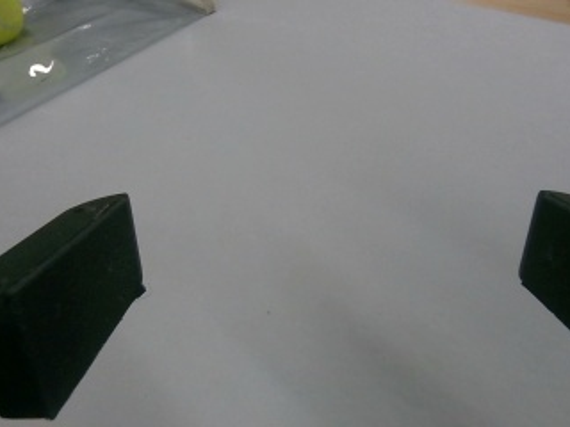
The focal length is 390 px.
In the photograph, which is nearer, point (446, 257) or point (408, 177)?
point (446, 257)

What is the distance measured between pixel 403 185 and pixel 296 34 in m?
0.19

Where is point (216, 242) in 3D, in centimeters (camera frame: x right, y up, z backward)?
(-3.4, -1.5, -19.6)

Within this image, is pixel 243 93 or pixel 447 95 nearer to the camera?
pixel 447 95

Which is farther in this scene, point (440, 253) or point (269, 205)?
point (269, 205)

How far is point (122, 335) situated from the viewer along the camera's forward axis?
0.562 feet

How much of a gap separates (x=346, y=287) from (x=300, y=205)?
54 millimetres

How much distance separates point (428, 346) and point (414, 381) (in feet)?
0.05

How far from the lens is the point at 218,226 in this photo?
20.2 cm

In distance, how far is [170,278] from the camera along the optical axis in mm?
186

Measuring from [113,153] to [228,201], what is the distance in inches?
3.78

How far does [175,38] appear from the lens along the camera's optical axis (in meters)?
0.35

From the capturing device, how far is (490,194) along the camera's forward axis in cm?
19.1

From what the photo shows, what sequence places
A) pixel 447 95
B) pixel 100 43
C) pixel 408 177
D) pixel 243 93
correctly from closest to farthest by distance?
1. pixel 408 177
2. pixel 447 95
3. pixel 243 93
4. pixel 100 43

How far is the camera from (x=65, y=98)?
0.31 meters

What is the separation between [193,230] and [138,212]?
1.49 inches

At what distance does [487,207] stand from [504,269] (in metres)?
0.04

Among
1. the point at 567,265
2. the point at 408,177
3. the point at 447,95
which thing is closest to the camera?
the point at 567,265

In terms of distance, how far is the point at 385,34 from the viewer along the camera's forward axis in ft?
1.00

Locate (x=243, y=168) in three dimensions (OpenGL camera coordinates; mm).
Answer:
(-24, 27, -229)

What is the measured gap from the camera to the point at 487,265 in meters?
0.17

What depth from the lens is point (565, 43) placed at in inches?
10.40

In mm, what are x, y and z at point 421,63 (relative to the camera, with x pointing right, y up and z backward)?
(98, 108, -273)
